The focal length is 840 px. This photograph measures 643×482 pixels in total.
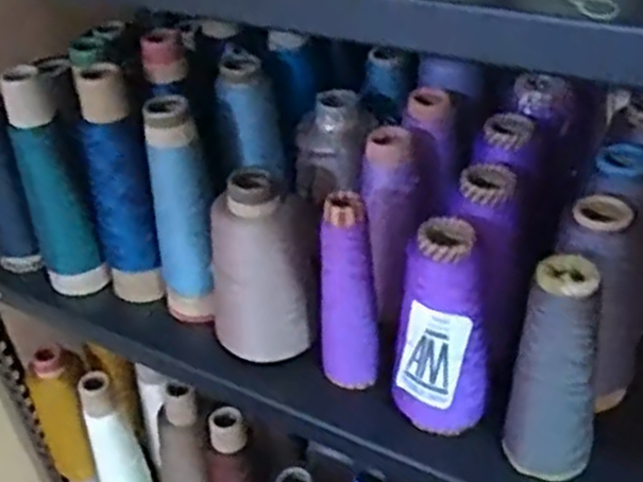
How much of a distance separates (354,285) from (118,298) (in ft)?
0.913

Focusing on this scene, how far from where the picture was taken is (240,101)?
0.733m

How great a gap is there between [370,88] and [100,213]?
0.926 feet

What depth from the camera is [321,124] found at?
748 millimetres

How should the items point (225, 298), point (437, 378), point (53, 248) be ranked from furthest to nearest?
point (53, 248), point (225, 298), point (437, 378)

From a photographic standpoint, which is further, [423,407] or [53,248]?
[53,248]

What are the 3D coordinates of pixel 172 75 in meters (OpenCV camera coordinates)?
(-0.132, -0.146, 0.741)

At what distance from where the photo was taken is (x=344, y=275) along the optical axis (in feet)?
2.110

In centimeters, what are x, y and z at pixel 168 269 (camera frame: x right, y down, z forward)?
(-14.2, 2.6, 77.4)

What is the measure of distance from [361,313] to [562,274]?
0.588 ft

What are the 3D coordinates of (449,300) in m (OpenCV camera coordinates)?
(0.088, 0.042, 0.588)

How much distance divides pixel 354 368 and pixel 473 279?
0.151m

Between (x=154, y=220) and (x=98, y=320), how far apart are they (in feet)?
0.464

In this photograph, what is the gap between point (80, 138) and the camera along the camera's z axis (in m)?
0.717

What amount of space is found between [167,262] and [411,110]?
0.260m

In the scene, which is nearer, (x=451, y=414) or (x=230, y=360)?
(x=451, y=414)

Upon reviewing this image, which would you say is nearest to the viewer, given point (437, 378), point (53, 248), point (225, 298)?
point (437, 378)

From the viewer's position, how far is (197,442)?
92.5 cm

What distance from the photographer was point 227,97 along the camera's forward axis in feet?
2.422

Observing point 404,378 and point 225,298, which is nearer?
point 404,378

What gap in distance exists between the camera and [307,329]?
0.714 meters

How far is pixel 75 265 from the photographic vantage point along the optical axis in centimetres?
82.5

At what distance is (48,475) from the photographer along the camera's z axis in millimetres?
1059
